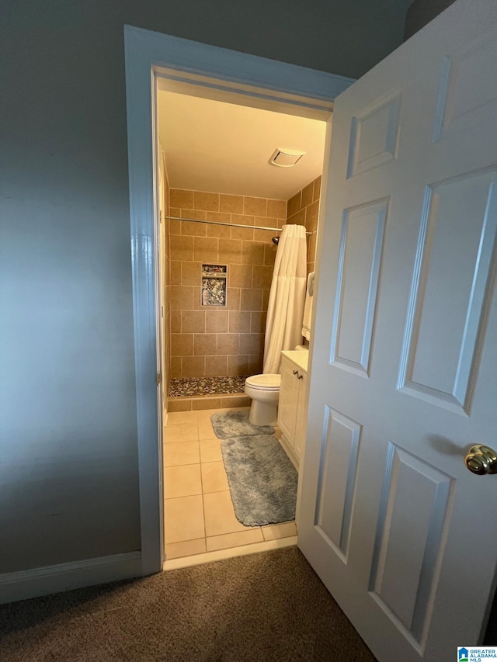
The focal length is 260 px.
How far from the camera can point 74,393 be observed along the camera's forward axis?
1.03 meters

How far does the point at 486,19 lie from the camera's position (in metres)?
0.62

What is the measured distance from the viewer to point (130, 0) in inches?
34.2

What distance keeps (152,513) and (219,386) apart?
2040 mm

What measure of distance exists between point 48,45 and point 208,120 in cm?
106

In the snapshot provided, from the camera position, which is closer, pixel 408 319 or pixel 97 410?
pixel 408 319

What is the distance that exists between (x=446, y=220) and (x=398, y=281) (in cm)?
20

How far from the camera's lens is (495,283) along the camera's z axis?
619mm

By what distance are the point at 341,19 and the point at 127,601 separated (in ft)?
8.28

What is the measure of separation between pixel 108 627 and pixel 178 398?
72.7 inches

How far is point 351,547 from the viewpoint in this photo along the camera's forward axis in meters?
1.03

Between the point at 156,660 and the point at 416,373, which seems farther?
the point at 156,660

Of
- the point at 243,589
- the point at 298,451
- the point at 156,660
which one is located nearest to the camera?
the point at 156,660

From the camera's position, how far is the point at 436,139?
0.72 meters

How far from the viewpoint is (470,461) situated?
633mm

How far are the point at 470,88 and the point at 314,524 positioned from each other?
165cm

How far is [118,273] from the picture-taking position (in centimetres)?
100

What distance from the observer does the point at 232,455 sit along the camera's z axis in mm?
2117

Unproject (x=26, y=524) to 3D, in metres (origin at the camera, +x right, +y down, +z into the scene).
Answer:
(-0.91, 0.79, 1.07)

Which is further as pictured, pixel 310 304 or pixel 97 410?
pixel 310 304

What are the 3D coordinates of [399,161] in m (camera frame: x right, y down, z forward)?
(0.47, -0.53, 0.81)

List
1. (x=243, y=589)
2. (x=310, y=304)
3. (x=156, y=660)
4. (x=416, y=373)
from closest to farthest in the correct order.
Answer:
(x=416, y=373) → (x=156, y=660) → (x=243, y=589) → (x=310, y=304)

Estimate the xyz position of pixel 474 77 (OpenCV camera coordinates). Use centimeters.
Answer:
(55, -62, 64)
